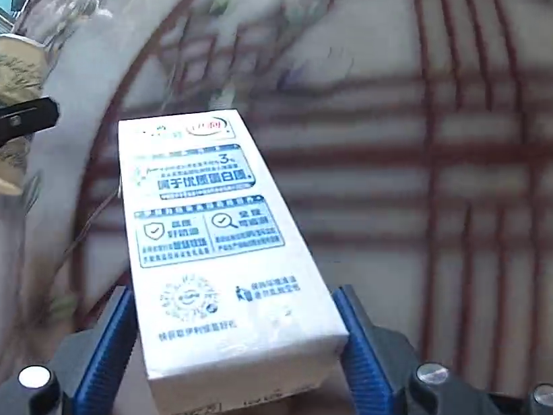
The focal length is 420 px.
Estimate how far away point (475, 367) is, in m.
0.121
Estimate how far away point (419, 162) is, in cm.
15.9
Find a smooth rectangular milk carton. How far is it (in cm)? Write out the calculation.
Location: (217, 239)
Edge pixels: (131, 273), (307, 246)
Size in pixels = √((307 - 131)² + (273 - 246)²) = 178 px
Actual size ≈ 5.0 cm
Depth = focal length · actual size / size in pixels = 420 · 5.0 / 178 = 11.8 cm
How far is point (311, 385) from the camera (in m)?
0.107
